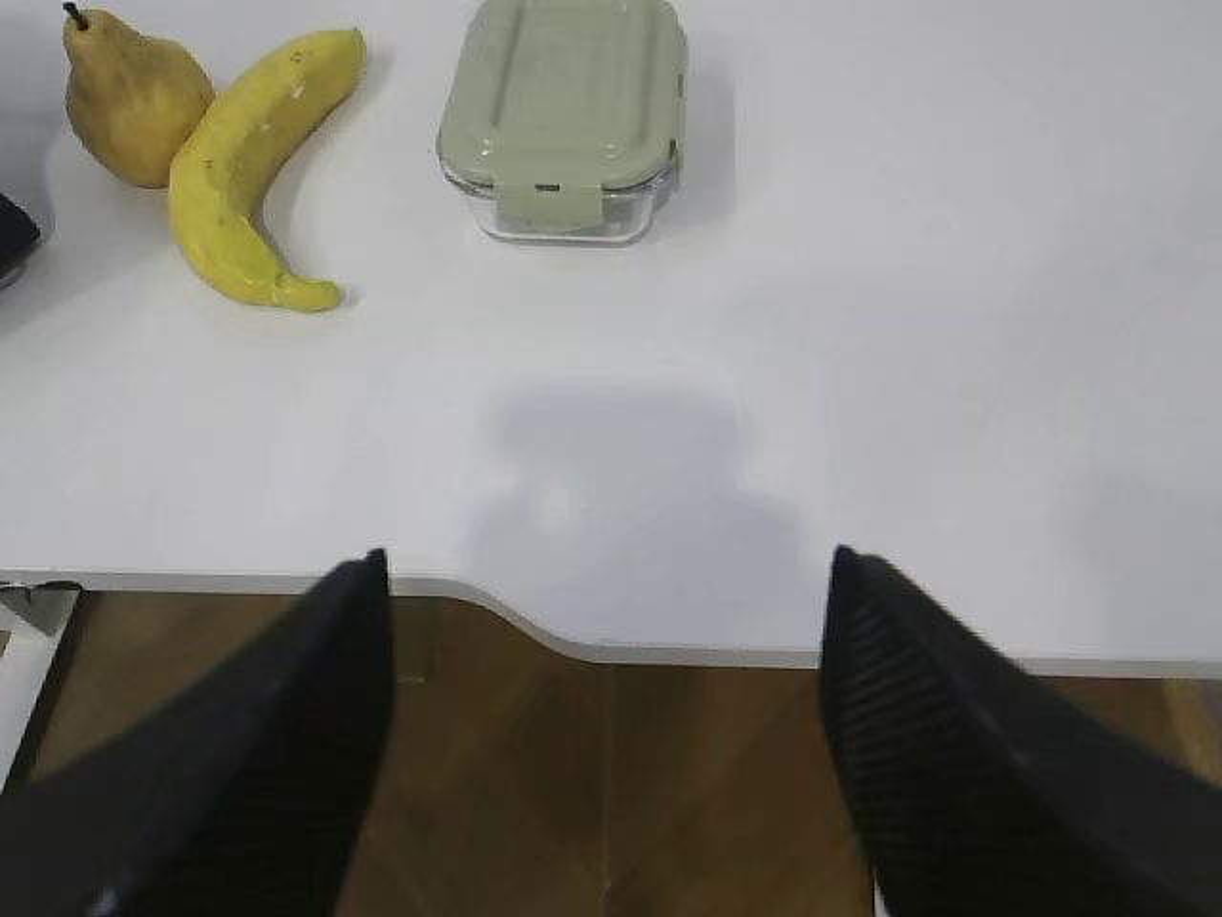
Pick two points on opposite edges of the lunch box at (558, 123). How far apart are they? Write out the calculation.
True size ≈ 10.7 cm
Edge pixels: (440, 123), (684, 123)
Size in the image = 684 - 440 = 244 px
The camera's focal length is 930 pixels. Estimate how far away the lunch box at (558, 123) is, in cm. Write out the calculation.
Distance = focal length · true size / size in the image = 930 · 10.7 / 244 = 40.8 cm
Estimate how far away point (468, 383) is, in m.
0.40
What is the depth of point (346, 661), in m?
0.10
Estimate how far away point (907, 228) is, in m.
0.44
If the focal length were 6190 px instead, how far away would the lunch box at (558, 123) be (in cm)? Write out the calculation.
Distance = focal length · true size / size in the image = 6190 · 10.7 / 244 = 271.4 cm
